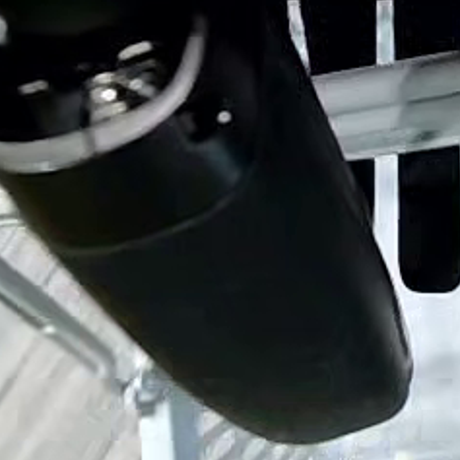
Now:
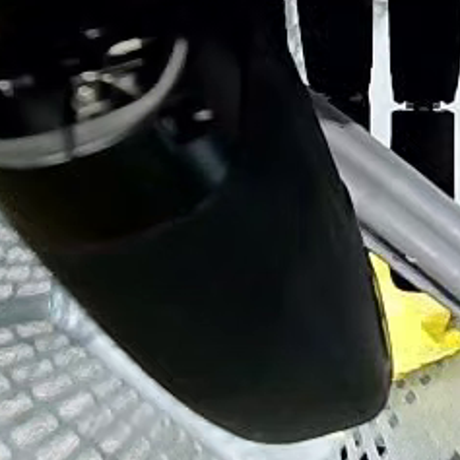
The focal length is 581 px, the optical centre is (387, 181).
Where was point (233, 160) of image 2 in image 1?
on the gripper
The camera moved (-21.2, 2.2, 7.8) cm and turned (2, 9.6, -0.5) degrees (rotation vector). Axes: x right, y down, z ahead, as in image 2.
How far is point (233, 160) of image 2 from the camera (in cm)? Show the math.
Same point in image 1: it moves with the camera, so can't triangulate
Depth by eye ≈ 6.0 cm
